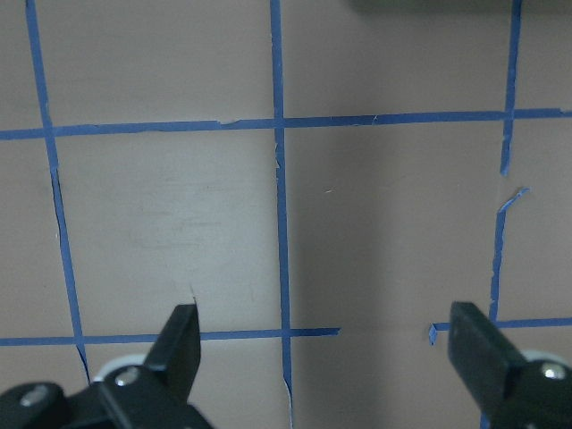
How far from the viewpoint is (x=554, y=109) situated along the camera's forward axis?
0.429m

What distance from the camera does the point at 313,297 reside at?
1.543ft

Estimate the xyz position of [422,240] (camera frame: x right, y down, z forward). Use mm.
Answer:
(141, 31, 458)

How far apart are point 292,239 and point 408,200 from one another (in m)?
0.132

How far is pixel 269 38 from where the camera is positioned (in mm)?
411

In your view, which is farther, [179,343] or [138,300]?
[138,300]

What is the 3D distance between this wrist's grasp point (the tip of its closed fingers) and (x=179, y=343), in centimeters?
5.9

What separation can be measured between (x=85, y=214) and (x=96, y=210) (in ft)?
0.045

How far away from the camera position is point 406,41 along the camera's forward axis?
41.3 cm

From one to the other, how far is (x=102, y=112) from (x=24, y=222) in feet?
0.486

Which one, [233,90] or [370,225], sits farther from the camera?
[370,225]

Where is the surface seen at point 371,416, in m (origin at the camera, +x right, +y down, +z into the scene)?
(0.094, 0.246, 0.505)

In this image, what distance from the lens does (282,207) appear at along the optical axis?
0.447 metres

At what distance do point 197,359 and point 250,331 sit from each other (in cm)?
34.6

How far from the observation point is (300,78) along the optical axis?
0.419 m

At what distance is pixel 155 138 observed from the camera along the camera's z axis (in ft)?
1.409

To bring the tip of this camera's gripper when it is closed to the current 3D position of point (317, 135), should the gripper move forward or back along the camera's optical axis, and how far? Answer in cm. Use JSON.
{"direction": "forward", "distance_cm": 27.2}

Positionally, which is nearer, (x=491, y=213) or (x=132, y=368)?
(x=132, y=368)

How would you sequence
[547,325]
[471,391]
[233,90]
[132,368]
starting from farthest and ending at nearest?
1. [547,325]
2. [233,90]
3. [471,391]
4. [132,368]

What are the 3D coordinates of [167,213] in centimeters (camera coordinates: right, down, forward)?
(-13.4, 0.0, 44.6)

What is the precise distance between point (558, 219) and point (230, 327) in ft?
1.253

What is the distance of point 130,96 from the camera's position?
0.420 metres

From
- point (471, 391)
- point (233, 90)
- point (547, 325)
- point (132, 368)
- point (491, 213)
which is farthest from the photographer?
point (547, 325)

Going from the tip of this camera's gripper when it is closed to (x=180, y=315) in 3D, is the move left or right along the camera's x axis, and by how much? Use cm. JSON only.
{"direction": "left", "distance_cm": 4.7}

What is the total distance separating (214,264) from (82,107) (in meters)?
0.210

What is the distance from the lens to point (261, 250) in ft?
1.498

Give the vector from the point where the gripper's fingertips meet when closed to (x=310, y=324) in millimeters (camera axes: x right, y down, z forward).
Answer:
(8, 89, 318)
